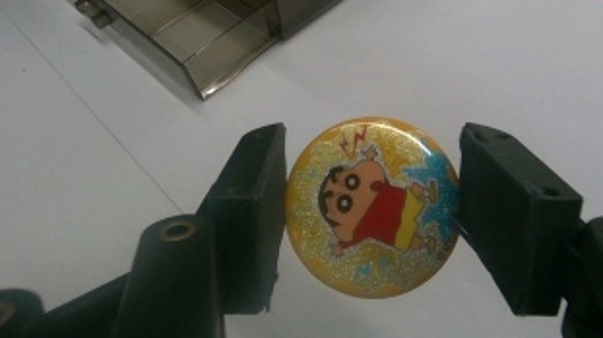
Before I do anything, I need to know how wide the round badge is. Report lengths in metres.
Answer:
That'd be about 0.035 m.
